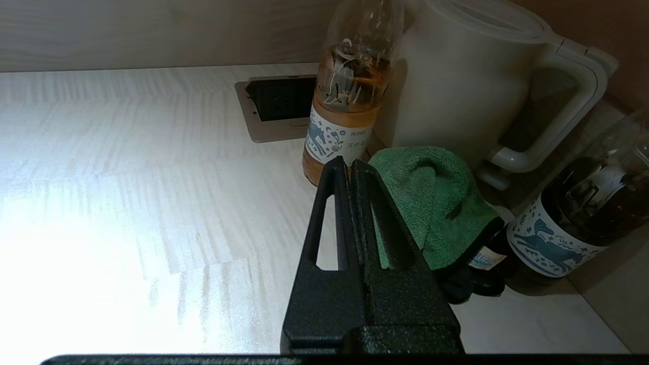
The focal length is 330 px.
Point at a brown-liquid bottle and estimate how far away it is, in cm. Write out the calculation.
Location: (350, 102)
Edge pixels: (316, 82), (382, 99)
Apparent size = √((382 − 316)² + (99 − 82)²) = 68 px
Actual size ≈ 6.2 cm
Distance from the camera = focal length × actual size / apparent size = 330 × 6.2 / 68 = 30.1 cm
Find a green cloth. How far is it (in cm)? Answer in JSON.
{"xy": [436, 202], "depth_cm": 29.6}
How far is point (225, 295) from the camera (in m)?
0.268
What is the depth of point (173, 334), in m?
0.242
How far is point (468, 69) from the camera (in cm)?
27.3
